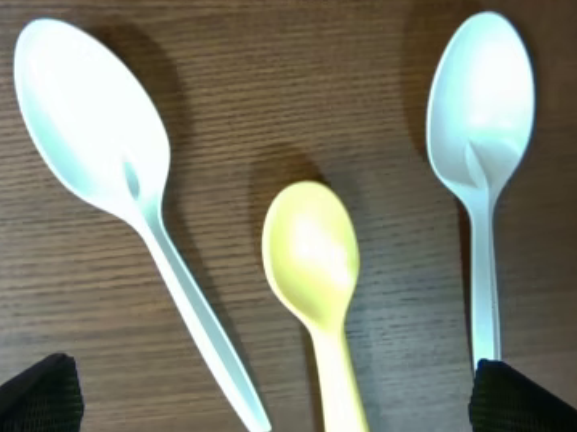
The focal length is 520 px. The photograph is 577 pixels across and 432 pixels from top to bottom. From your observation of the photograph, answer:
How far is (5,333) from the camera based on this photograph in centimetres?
18.1

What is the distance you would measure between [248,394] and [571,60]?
0.170m

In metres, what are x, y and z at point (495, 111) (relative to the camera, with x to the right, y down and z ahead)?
(0.069, -0.035, 0.173)

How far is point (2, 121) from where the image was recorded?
6.21 inches

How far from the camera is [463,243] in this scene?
200 millimetres

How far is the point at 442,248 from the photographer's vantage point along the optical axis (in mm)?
199

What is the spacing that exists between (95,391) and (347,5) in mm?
163

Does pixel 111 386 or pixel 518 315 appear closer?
pixel 111 386

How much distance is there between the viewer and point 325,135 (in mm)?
177

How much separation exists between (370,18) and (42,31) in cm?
9.9

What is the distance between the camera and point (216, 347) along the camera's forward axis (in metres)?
0.190

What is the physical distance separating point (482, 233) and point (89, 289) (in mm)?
143

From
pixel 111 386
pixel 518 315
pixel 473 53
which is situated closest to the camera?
pixel 473 53

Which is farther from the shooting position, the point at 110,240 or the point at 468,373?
the point at 468,373

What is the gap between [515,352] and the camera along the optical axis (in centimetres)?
22.2

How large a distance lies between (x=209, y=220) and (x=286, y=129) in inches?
1.62

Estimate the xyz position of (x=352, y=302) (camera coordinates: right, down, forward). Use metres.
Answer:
(0.024, 0.033, 0.200)

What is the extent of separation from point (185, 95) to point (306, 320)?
0.088 metres

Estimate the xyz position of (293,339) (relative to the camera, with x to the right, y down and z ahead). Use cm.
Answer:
(0.2, 4.7, 20.1)

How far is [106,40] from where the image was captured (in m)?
0.155

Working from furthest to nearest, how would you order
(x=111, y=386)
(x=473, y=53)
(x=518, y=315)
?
(x=518, y=315) > (x=111, y=386) > (x=473, y=53)

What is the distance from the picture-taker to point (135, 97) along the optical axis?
15.1 centimetres

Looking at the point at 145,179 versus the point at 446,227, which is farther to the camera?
the point at 446,227
